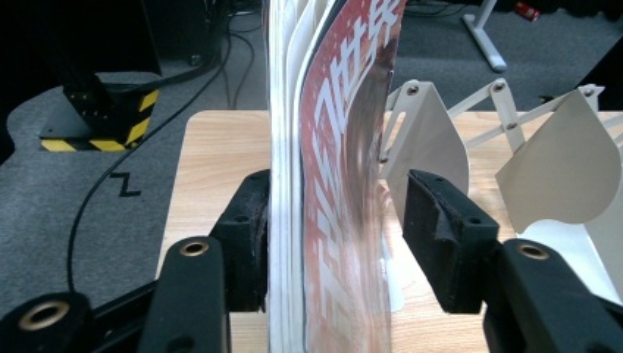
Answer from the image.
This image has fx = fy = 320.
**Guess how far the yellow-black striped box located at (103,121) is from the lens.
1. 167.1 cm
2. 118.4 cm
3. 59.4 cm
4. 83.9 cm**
2. 118.4 cm

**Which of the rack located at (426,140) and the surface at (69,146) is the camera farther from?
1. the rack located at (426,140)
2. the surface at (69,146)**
2. the surface at (69,146)

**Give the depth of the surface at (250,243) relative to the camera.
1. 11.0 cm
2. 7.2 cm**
2. 7.2 cm

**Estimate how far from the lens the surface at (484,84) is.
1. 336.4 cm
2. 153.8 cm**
2. 153.8 cm

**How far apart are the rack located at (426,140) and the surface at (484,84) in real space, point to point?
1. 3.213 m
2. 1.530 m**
2. 1.530 m

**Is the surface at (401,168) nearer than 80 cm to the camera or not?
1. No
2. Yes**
2. Yes

